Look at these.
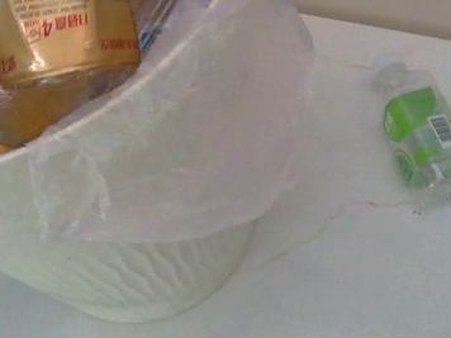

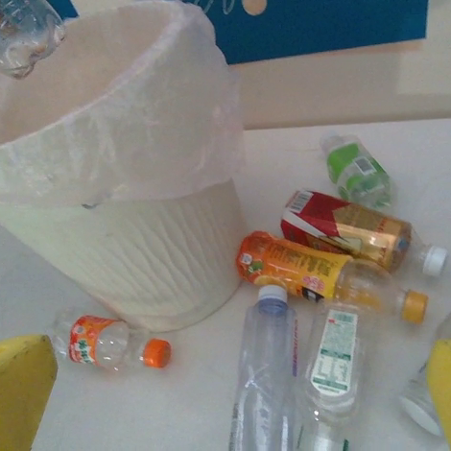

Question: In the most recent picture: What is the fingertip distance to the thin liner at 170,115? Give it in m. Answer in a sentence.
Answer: The thin liner at 170,115 sits 0.205 meters from the gripper's fingertips.

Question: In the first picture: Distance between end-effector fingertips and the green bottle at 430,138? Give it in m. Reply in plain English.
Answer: Distance from the fingertips to the green bottle at 430,138: 0.382 meters.

